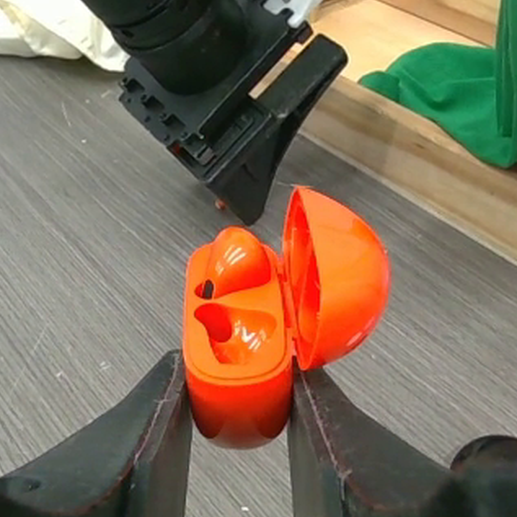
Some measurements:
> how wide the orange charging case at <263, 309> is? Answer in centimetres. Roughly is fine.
5 cm
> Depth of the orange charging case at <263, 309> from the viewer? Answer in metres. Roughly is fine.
0.13 m
